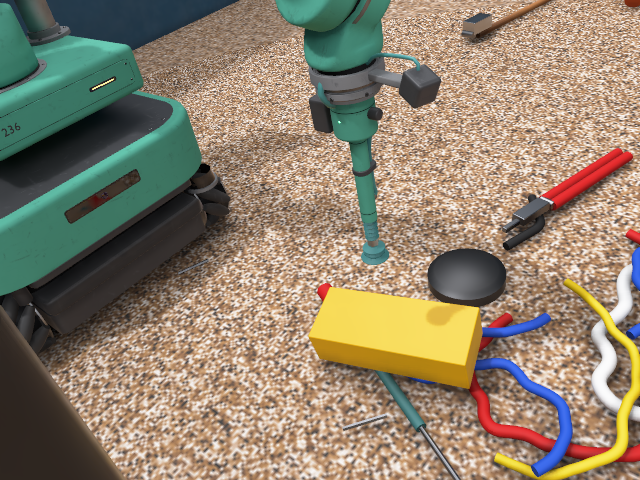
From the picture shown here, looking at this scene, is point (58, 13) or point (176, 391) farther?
point (58, 13)

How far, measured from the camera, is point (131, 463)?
0.772 meters

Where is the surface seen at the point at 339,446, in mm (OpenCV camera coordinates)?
(25, 267, 738)

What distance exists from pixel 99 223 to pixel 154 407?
309mm

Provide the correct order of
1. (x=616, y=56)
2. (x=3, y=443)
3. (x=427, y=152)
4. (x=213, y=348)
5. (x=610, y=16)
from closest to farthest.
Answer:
(x=3, y=443)
(x=213, y=348)
(x=427, y=152)
(x=616, y=56)
(x=610, y=16)

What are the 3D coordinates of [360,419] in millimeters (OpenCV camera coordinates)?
(54, 240, 764)

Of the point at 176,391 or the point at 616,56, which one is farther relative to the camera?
the point at 616,56

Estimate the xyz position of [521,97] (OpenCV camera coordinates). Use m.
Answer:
(0.494, -0.349, 1.399)

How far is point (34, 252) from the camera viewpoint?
2.816ft

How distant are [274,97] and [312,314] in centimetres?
90.9

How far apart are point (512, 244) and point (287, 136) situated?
2.260ft

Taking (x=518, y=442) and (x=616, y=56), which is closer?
(x=518, y=442)

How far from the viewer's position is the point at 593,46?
1.557 m

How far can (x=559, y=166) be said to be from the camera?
1.143 metres

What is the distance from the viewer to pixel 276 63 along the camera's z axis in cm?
187.6

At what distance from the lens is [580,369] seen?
2.514 ft

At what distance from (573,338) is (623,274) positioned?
12.4 centimetres

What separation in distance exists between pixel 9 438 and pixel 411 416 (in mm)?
669

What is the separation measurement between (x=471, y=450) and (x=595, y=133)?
81.1 cm

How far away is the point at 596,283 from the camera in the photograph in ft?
2.893

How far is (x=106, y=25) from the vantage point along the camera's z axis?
2.156 m

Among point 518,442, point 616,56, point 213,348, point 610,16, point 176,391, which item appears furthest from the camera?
point 610,16

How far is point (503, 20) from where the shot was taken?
5.837ft
